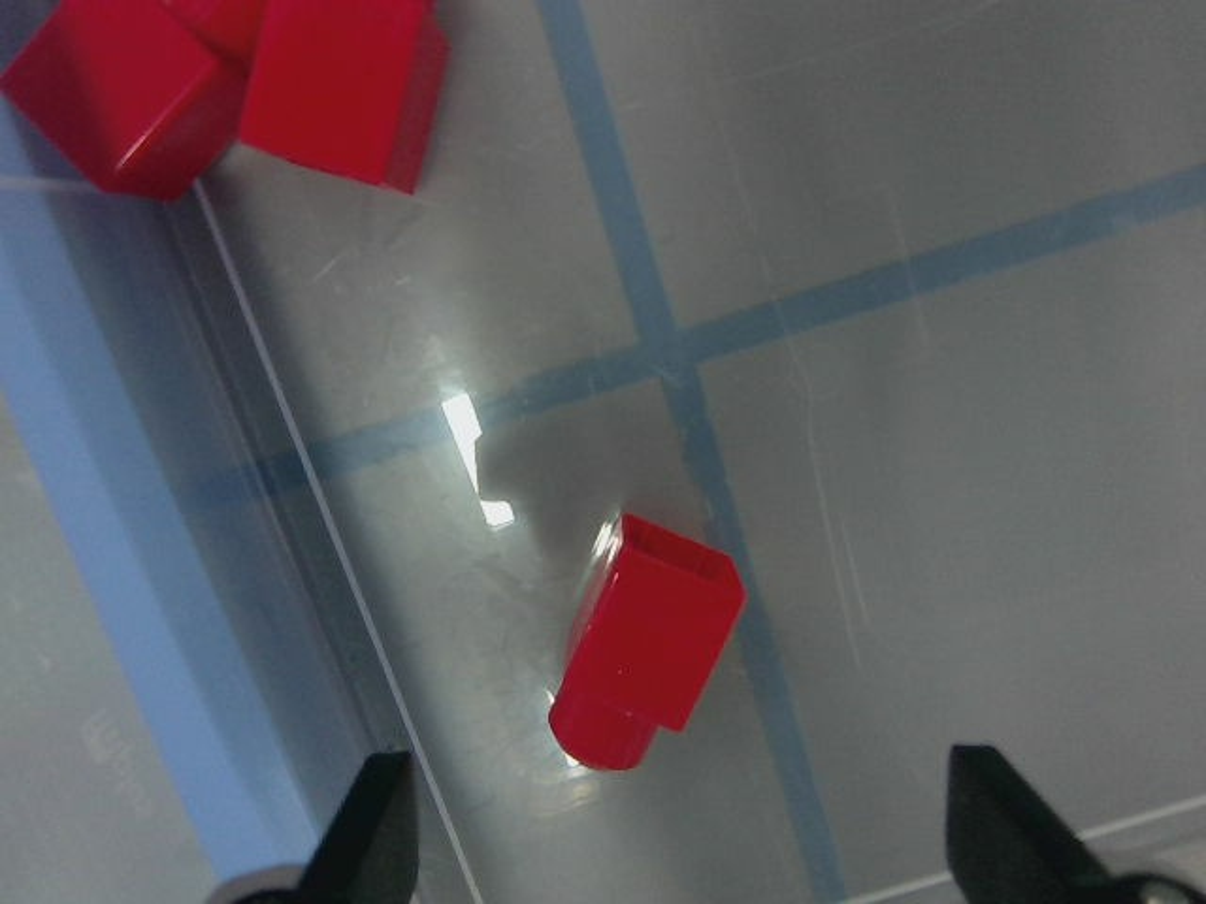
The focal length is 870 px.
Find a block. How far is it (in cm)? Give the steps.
Position in the image: (651, 650)
Opposite edges: (576, 626), (706, 681)
Apparent size = √((706 − 576)² + (681 − 626)²) = 141 px
Physical size ≈ 3.3 cm
Distance from the camera = focal length × physical size ÷ apparent size = 870 × 3.3 ÷ 141 = 20.4 cm
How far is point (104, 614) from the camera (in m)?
0.166
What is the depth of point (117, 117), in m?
0.178
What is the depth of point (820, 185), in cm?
21.6
